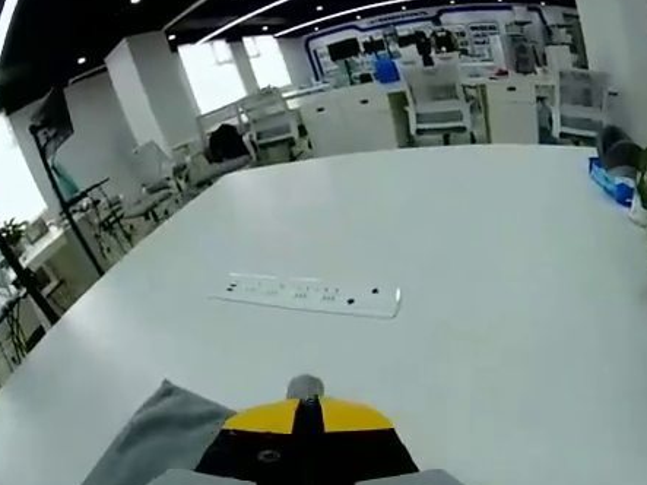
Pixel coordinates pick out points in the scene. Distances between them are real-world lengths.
The estimated distance from pixel column 98, row 465 to pixel column 409, row 288 is 1.5 ft.
The camera sees pixel column 367, row 138 at a depth of 8.3 ft.
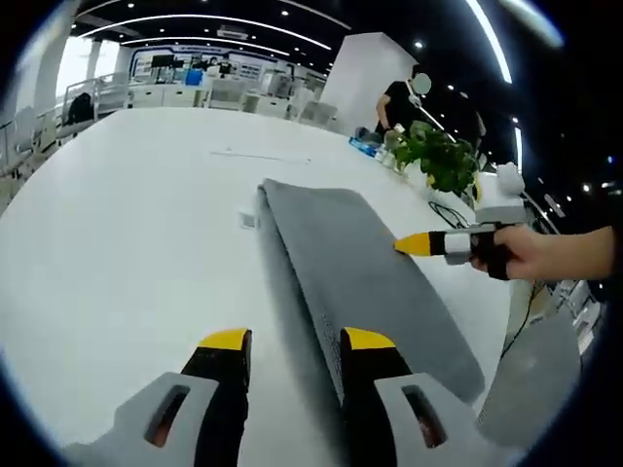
The estimated distance from pixel column 280, row 142 to pixel column 291, row 163 is 0.5 ft.
The camera sees pixel column 315, row 212 at a depth of 0.9 ft.
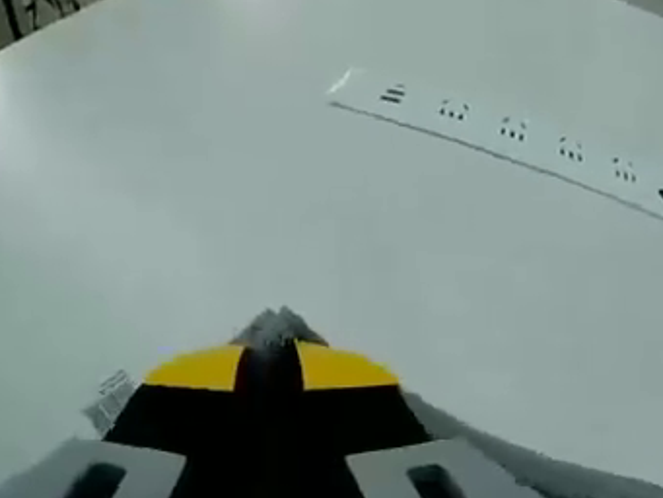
The estimated distance from pixel column 496, row 86 to pixel column 572, row 271 is 0.6 ft.
The camera sees pixel column 234, row 283 at a depth of 0.6 ft.
